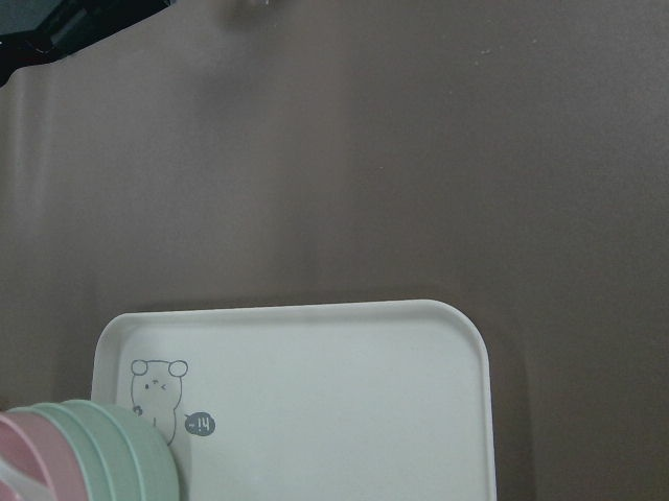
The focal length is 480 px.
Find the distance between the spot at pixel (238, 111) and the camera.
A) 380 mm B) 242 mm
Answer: A)
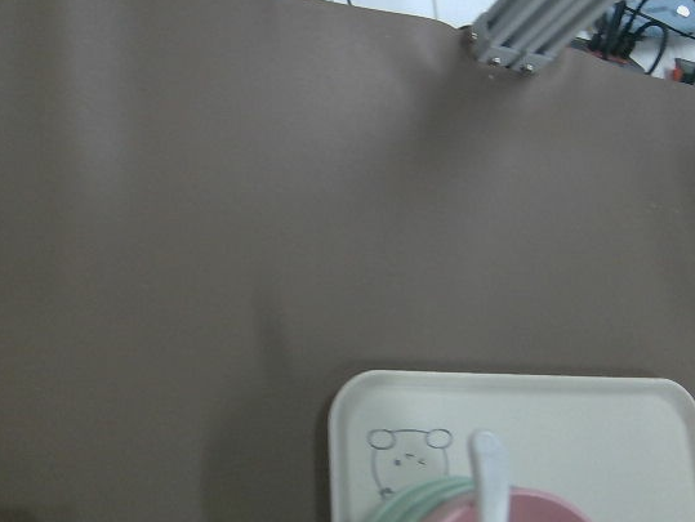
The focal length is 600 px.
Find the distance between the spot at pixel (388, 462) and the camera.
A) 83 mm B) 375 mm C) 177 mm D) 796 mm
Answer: B)
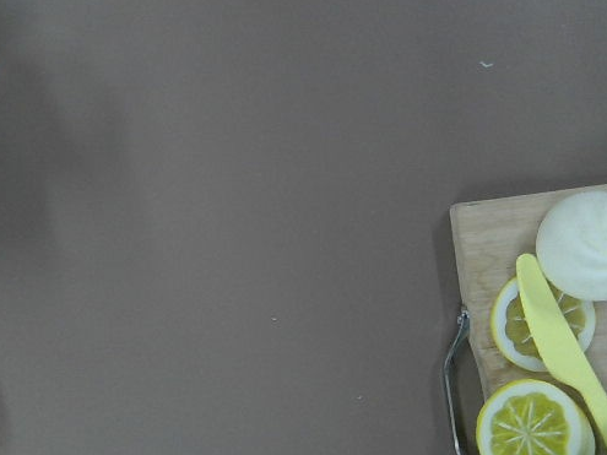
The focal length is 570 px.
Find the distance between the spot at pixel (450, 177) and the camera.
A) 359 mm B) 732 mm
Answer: A)
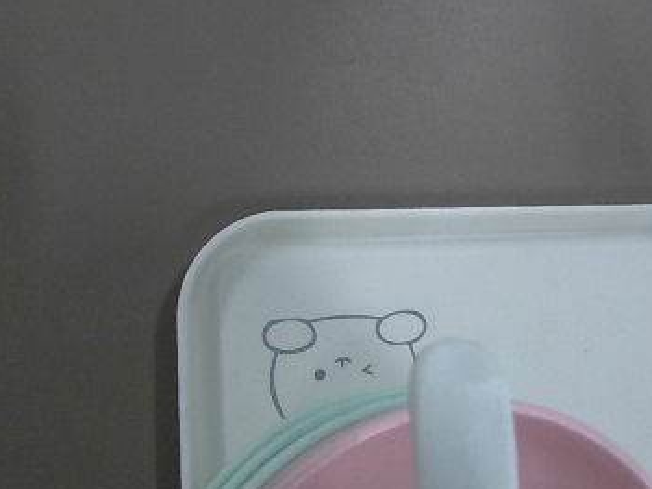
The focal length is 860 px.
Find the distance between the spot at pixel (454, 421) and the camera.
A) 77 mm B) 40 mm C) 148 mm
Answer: C)
